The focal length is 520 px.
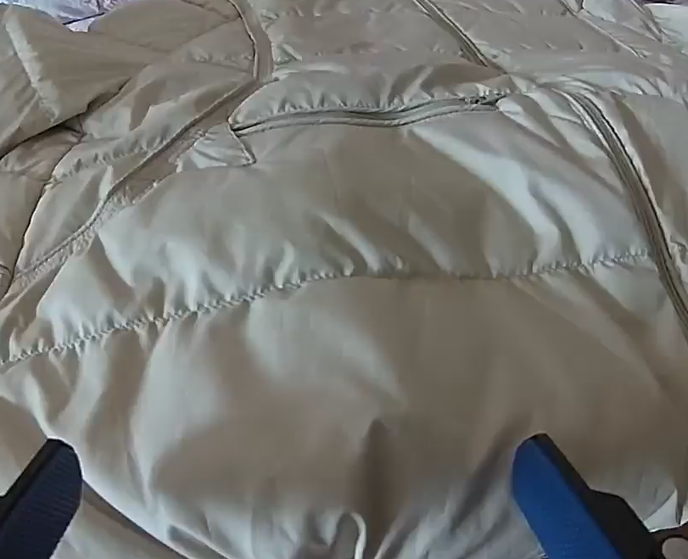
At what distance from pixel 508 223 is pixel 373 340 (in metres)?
0.080

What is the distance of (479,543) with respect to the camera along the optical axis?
0.112 m

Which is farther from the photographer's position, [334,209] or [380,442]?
[334,209]

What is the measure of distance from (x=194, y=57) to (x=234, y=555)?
0.978 ft

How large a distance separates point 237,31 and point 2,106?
17.4cm

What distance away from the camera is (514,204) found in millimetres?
191

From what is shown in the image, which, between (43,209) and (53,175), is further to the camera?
(53,175)

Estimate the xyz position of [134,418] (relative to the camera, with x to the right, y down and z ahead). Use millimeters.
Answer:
(-56, 38, 129)

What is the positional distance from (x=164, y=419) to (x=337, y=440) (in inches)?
1.83

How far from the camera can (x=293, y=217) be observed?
0.547 ft

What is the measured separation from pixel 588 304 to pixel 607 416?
4.7 cm

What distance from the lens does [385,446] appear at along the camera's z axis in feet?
0.379

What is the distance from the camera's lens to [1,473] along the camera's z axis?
12.0 cm

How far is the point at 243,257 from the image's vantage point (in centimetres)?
16.1

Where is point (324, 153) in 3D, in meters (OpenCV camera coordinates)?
(-0.007, -0.047, 0.192)

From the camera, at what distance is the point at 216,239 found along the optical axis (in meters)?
0.165

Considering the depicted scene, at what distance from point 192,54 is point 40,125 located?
11.0 cm

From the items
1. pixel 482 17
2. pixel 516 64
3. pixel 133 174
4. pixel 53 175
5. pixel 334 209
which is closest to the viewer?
pixel 334 209

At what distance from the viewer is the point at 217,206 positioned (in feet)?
0.564

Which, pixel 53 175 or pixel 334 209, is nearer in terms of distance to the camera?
pixel 334 209

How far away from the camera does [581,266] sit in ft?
0.579

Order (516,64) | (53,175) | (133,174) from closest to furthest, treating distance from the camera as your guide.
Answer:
(133,174)
(53,175)
(516,64)

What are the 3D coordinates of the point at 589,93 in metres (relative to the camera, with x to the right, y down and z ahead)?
(0.128, -0.096, 0.236)
